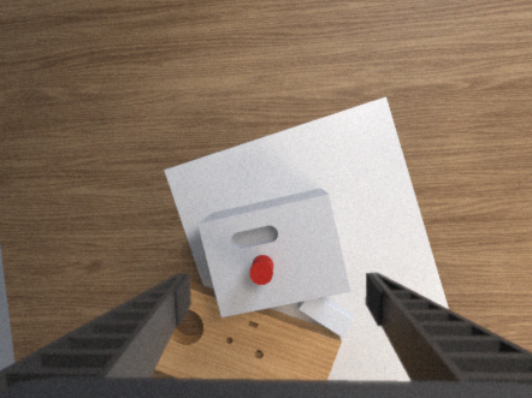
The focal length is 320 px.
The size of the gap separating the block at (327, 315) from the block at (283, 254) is 1.2 cm.
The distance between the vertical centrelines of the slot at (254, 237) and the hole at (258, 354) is 14.9 cm.
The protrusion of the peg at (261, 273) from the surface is 2.3 cm.
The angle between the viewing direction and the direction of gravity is 8°.
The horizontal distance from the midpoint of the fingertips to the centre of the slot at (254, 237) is 3.2 cm.
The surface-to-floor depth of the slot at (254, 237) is 1.4 cm.
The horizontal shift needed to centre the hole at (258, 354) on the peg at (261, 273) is 12.1 cm.
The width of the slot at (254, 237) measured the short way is 1.7 cm.
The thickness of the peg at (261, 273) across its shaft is 2.2 cm.
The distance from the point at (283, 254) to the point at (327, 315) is 10.9 cm.
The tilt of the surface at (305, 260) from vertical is 90°.
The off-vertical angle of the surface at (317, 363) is 90°.
